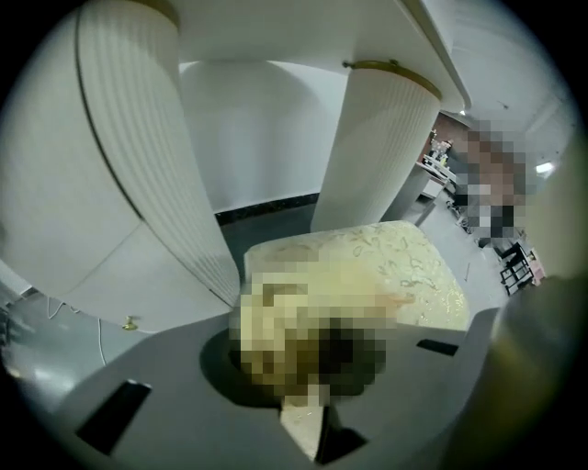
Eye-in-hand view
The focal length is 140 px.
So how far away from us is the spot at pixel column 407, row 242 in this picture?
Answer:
7.6 inches
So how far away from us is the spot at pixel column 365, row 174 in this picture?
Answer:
13.8 inches
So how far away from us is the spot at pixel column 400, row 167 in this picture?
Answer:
12.1 inches
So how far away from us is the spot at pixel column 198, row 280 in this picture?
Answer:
9.1 inches
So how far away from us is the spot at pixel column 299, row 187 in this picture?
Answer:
30.9 inches
